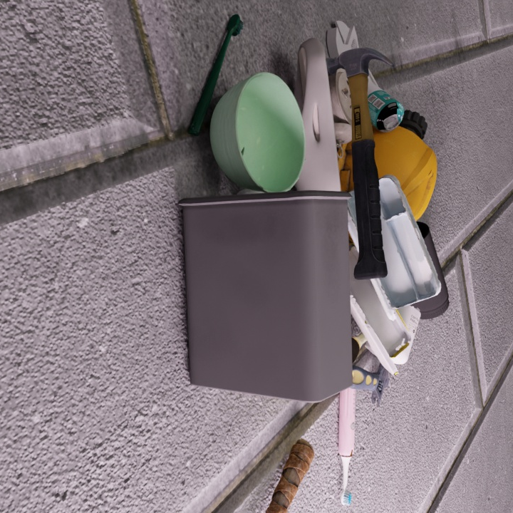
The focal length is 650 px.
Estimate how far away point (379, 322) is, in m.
1.026
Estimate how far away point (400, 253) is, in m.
0.938
